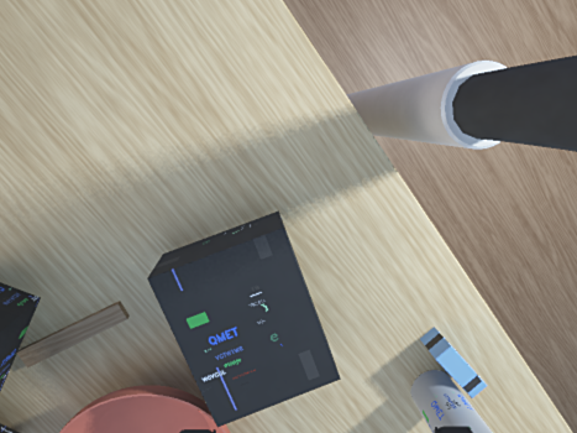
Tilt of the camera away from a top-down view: 15 degrees
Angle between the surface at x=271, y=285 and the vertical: 90 degrees
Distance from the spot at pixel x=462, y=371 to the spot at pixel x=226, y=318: 10.8 inches
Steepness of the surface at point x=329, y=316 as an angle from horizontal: 0 degrees
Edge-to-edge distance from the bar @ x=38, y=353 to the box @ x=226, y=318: 2.4 inches
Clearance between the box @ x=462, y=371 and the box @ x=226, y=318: 4.4 inches
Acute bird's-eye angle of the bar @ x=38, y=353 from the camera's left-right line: 25 degrees
